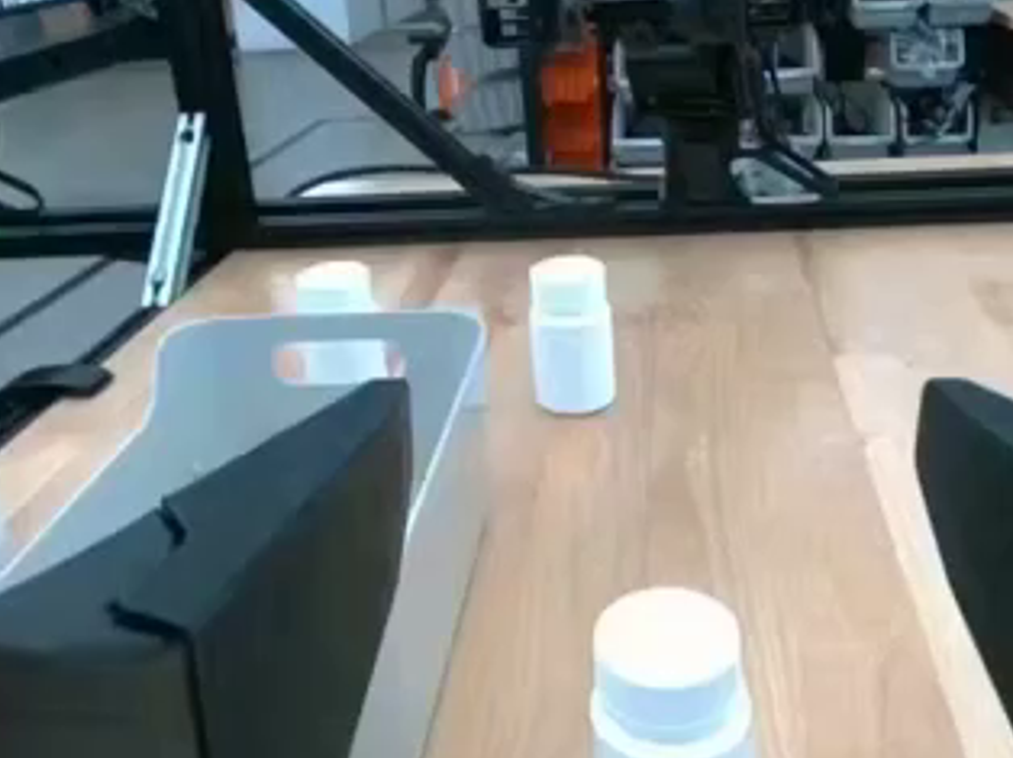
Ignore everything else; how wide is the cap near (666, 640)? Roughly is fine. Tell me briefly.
From the image, the width of the cap near (666, 640) is estimated at 0.03 m.
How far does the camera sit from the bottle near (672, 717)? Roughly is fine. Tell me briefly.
The camera is separated from the bottle near (672, 717) by 0.24 m.
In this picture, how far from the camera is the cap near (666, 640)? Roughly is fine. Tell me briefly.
Along the camera's viewing axis, the cap near (666, 640) is 0.25 m out.
